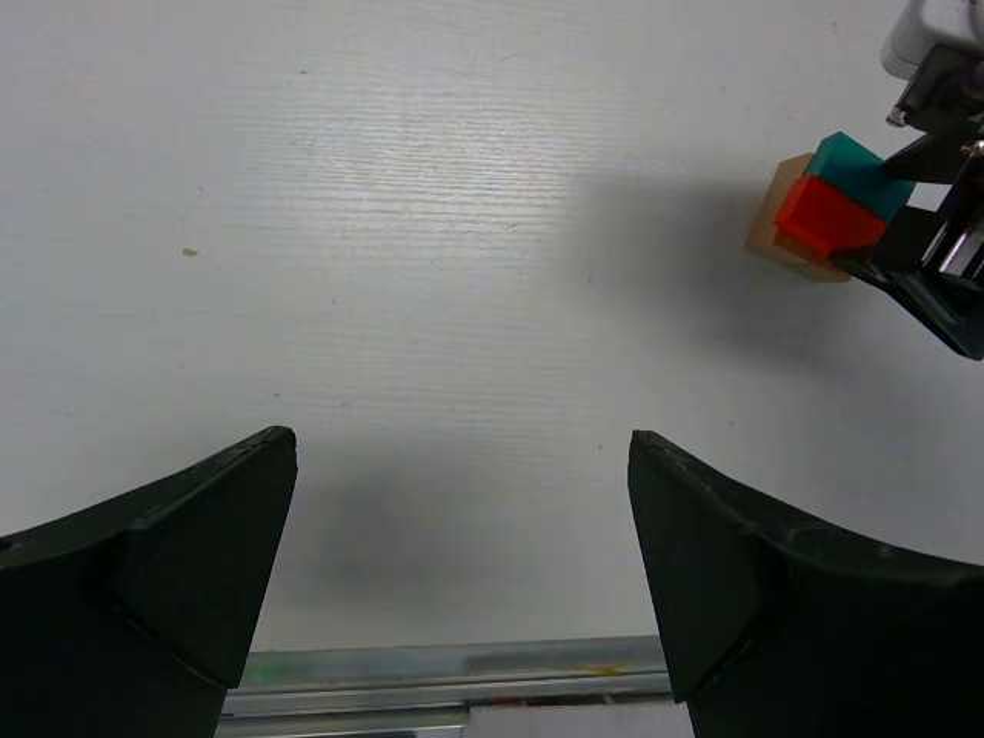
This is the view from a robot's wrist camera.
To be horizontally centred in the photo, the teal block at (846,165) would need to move left.
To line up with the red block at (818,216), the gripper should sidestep right.
